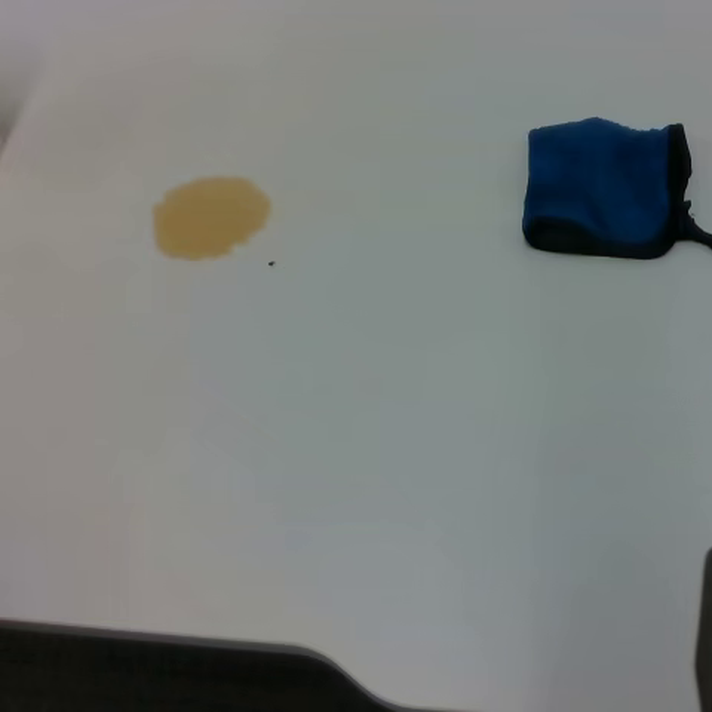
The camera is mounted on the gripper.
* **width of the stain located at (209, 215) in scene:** 76mm.
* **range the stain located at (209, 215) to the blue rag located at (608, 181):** 273mm.
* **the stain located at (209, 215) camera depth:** 620mm.
